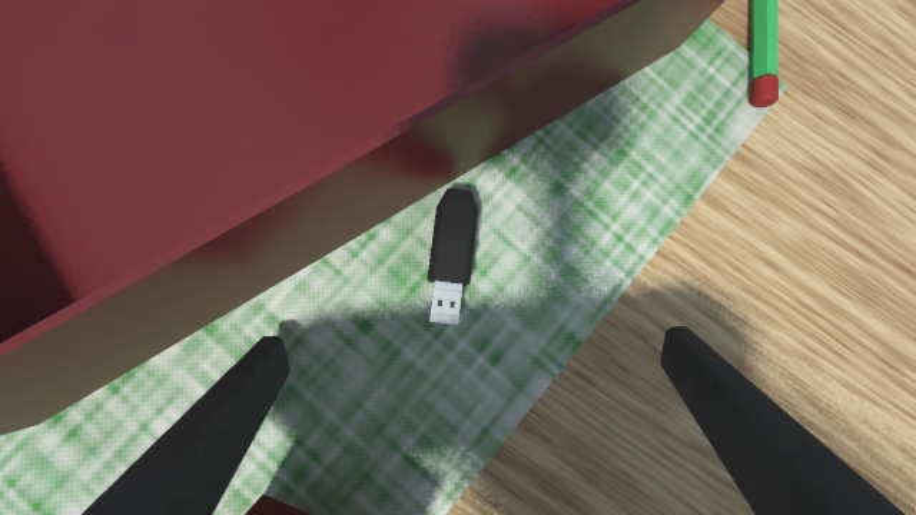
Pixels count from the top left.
gripper-closest of the point at (767, 49) and the plug	The plug.
gripper move toward the point at (67, 86)	Left: 12.0 cm, up: 6.6 cm, forward: 3.7 cm.
left or right from the jaws to the point at (729, 262)	Right.
Up/down to aim the jaws at the point at (729, 262) (camera frame)	Up.
